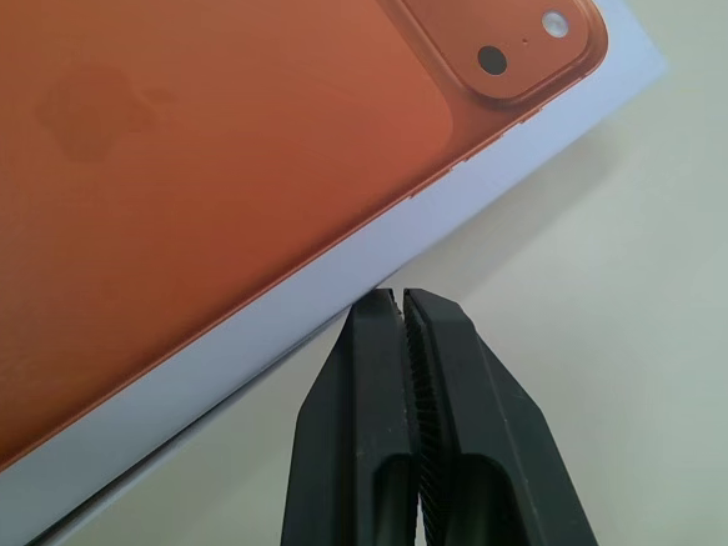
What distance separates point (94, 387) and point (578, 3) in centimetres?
13.0

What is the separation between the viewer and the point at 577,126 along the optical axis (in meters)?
0.111

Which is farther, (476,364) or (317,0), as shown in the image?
(317,0)

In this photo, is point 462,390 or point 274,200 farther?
point 274,200

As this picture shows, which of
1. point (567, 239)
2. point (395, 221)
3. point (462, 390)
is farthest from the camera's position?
point (567, 239)

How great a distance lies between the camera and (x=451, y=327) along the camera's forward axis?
7.7 cm

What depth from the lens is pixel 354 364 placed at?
0.071 m

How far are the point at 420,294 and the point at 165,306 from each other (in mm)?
45

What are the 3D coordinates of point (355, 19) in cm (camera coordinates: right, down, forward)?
(-0.2, -5.5, 10.6)

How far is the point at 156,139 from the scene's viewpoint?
9.2 centimetres

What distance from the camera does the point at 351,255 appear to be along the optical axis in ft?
0.290

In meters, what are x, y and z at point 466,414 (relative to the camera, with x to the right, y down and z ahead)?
(0.013, 0.018, 0.063)

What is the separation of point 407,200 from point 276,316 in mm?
33

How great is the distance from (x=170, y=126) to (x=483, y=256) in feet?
0.274

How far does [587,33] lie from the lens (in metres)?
0.112

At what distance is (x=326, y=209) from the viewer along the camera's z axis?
0.099 m

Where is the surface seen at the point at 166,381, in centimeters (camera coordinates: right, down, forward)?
(-3.2, 1.7, 7.8)

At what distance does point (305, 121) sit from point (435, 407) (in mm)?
63

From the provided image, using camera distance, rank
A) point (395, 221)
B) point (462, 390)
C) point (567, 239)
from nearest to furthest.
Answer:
point (462, 390), point (395, 221), point (567, 239)

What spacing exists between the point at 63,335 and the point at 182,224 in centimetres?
2.8

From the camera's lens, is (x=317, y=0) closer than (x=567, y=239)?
Yes

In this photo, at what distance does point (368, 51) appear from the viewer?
107 mm

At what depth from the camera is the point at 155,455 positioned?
7.8cm
